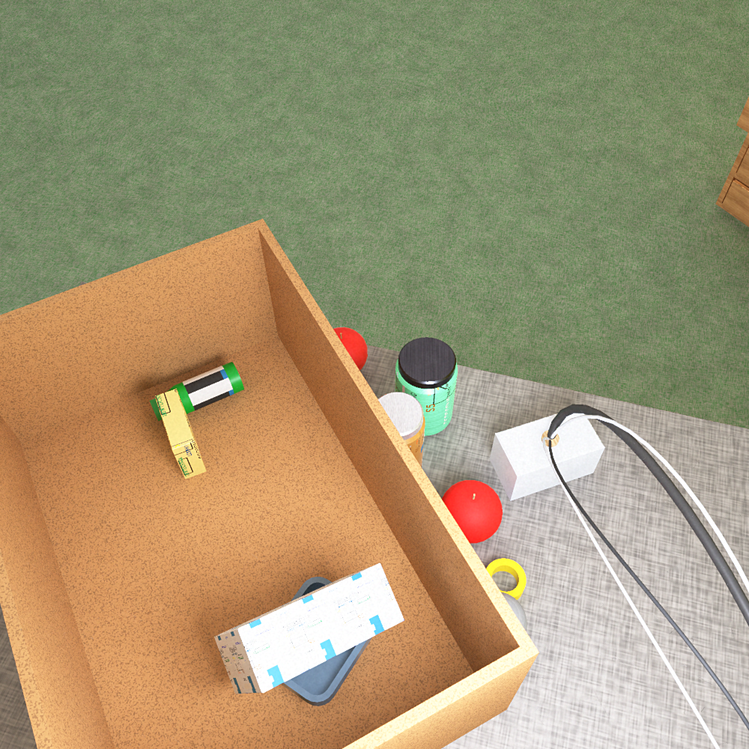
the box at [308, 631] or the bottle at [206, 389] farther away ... The bottle.
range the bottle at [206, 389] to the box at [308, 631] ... 0.403 metres.
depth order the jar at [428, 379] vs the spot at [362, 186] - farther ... The spot at [362, 186].
